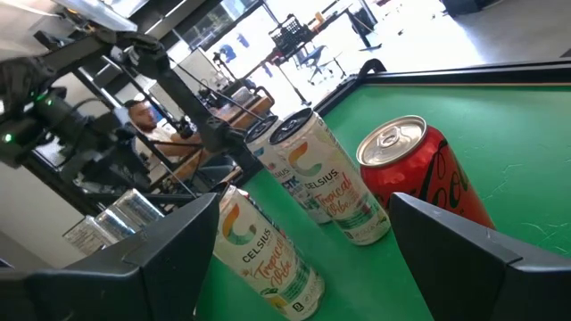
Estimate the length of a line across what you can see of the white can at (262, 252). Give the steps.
Actual span: about 5.4 cm
Edge pixels: (240, 276), (282, 232)
Span in pixels = sqrt((282 - 240)^2 + (276 - 232)^2) = 61 px
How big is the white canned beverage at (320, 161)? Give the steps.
Actual span: about 16.8 cm
Edge pixels: (285, 119), (383, 236)
Span in pixels = sqrt((383 - 285)^2 + (236 - 119)^2) = 153 px
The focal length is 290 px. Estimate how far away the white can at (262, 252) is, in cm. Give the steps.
Distance from the camera = focal length * actual span / span in pixels = 290 * 5.4 / 61 = 25.7 cm
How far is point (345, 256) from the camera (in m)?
0.340
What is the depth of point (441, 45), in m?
2.619
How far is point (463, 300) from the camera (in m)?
0.071
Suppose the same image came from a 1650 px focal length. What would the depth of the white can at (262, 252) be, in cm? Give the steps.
Distance from the camera = focal length * actual span / span in pixels = 1650 * 5.4 / 61 = 146.1 cm
